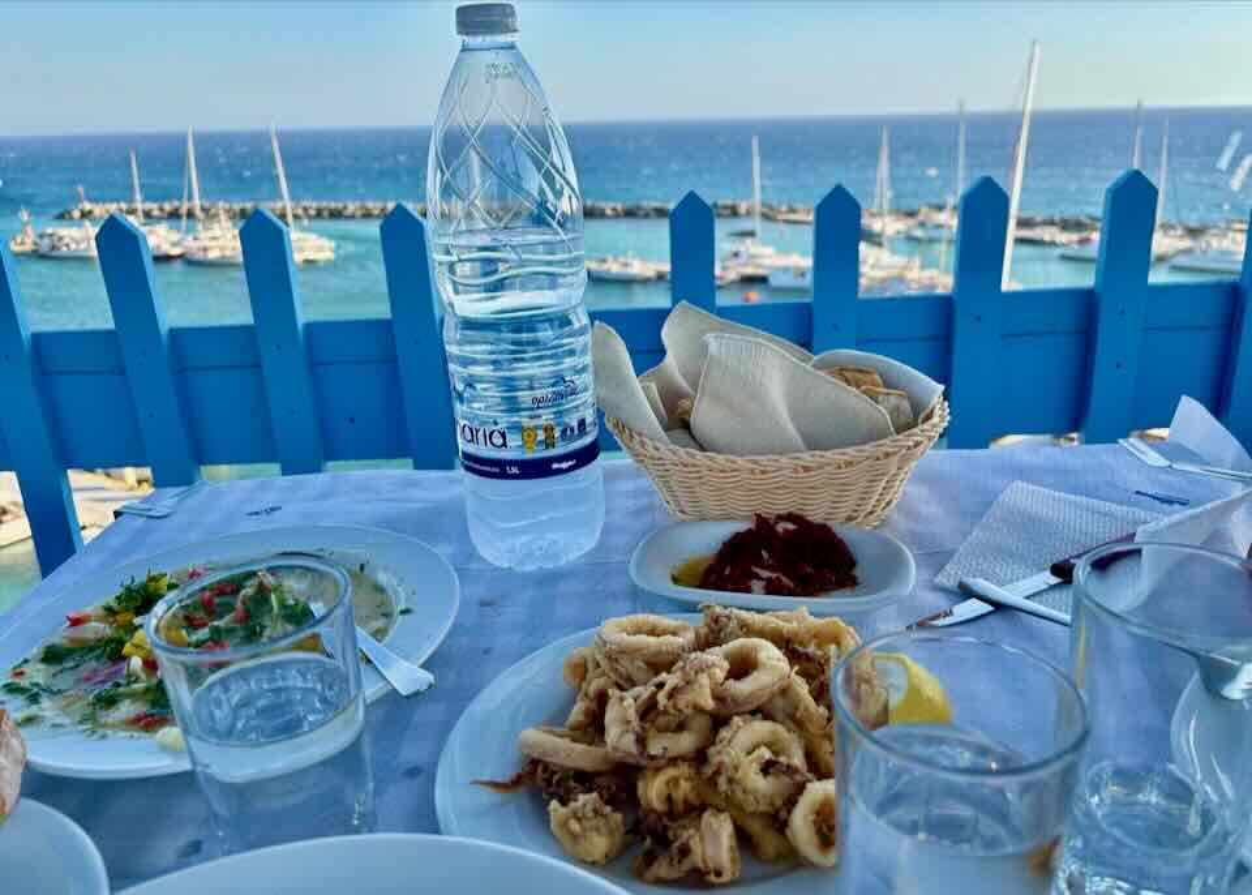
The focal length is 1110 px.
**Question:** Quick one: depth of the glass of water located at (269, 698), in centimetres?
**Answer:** 41.5 centimetres

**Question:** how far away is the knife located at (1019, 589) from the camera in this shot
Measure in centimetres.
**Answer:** 59.2 centimetres

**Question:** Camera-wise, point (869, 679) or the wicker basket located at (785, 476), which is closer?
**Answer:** Point (869, 679)

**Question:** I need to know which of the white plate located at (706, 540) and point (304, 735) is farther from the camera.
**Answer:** The white plate located at (706, 540)

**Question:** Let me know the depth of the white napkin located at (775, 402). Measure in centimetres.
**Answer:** 67.2 centimetres

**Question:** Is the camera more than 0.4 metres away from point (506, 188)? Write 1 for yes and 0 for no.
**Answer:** 1

